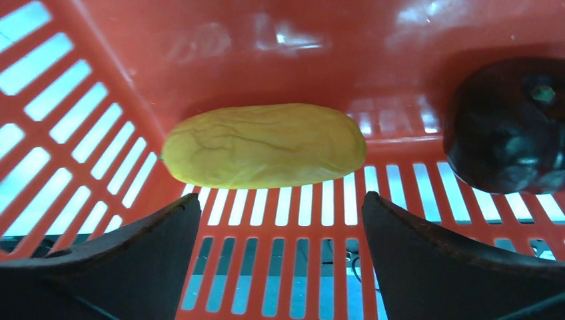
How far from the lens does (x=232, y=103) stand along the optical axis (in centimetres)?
17.4

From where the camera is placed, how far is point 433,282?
0.254ft

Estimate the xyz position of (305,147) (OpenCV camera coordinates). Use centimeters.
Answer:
(1.2, -0.8, 14.6)

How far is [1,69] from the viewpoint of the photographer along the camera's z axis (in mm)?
116

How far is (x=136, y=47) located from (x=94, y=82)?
0.03 metres

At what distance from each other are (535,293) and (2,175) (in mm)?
174

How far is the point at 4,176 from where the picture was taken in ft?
0.39

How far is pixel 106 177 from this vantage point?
0.16 m

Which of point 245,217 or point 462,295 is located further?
point 245,217

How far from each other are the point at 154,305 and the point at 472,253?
0.316 feet

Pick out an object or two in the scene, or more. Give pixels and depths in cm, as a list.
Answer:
- dark purple ball (507, 127): 11.3 cm

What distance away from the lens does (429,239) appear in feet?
0.27

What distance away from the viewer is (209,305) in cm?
15.8

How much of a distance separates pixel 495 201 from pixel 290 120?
0.12 m

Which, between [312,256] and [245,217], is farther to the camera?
[245,217]

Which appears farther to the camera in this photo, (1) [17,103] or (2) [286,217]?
(2) [286,217]

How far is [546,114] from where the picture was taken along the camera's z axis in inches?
4.29

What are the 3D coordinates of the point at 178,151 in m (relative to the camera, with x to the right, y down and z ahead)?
(-0.058, -0.006, 0.162)
